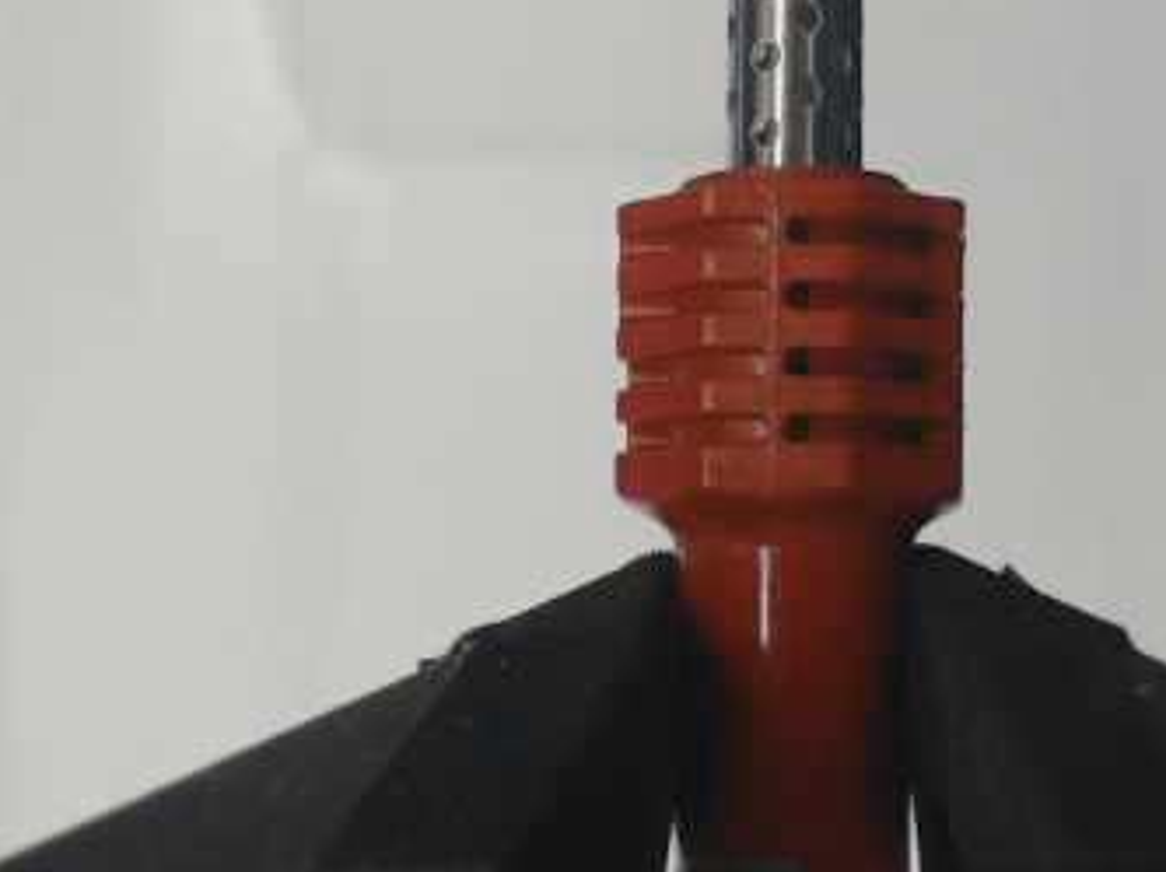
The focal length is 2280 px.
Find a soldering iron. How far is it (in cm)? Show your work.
Position in the image: (782, 698)
Edges: (618, 453), (957, 453)
Apparent span = 957 - 618 = 339 px
Real span ≈ 2.3 cm
Depth = focal length × real span / apparent span = 2280 × 2.3 / 339 = 15.5 cm
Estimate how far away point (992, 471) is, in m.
0.32
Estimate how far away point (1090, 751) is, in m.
0.10
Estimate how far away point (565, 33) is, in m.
0.30
